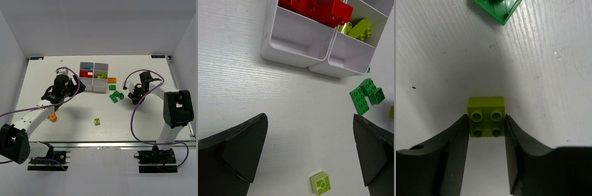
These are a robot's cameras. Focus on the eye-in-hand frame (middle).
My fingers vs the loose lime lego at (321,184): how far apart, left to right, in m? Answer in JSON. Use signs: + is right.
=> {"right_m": 0.017}
